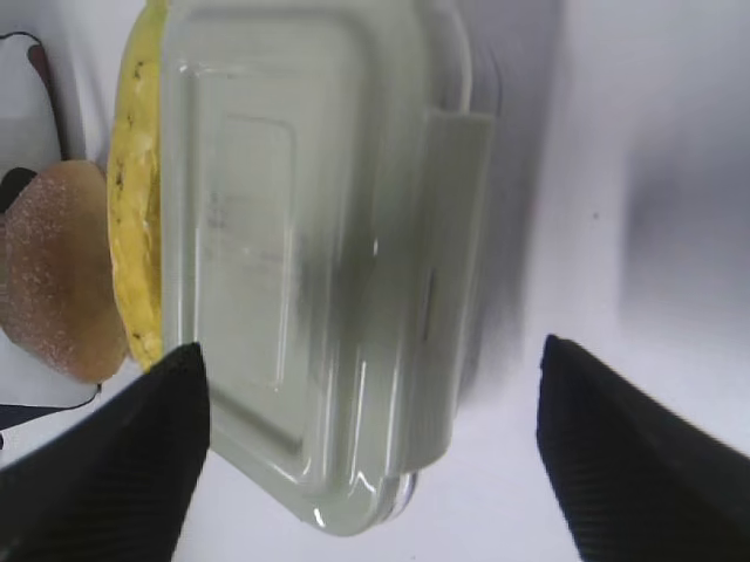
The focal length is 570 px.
pre-approach TCP alignment for the box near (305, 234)	1.6 cm to the left, 2.1 cm up
fingertips to the banana	16.2 cm
the box approach-axis distance ahead of gripper	3.0 cm
the bread left or right of hand	left
the bread depth from viewpoint	27.6 cm
